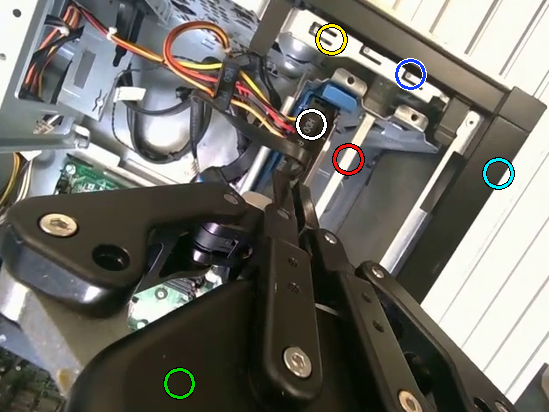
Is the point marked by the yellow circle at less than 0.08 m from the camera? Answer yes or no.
No.

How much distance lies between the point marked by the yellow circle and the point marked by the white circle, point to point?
0.038 m.

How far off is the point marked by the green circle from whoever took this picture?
0.057 m.

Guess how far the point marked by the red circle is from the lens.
0.175 m.

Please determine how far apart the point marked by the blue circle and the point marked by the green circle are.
0.153 m.

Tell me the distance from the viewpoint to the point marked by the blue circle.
0.155 m.

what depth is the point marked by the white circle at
0.165 m.

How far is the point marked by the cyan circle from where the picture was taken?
0.160 m.

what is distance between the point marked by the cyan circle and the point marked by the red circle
0.069 m.

